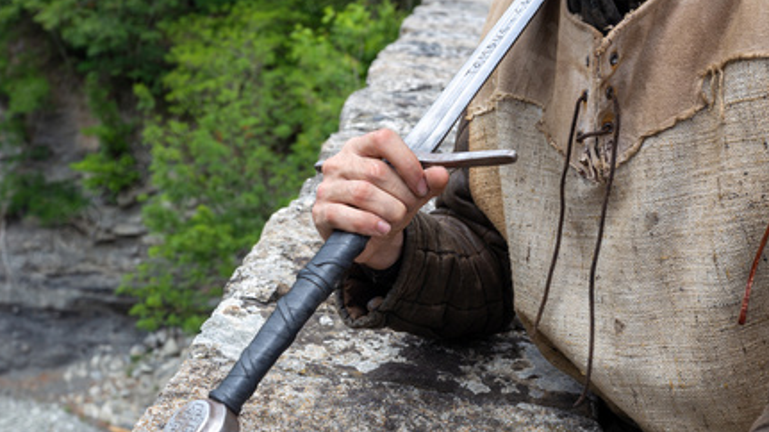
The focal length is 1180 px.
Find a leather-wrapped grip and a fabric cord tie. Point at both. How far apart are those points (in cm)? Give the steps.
Leather-wrapped grip: pixel (289, 318), depth: about 84.5 cm
Fabric cord tie: pixel (602, 224), depth: about 101.1 cm
Offset across the image: about 26.8 cm
Depth offset = 101.1 - 84.5 = 16.6 cm
Total distance = sqrt(offset across the image^2 + depth offset^2) = sqrt(26.8^2 + 16.6^2) = 31.5 cm
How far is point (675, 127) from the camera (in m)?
0.947
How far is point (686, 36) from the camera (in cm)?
93.2
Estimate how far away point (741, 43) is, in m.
0.892
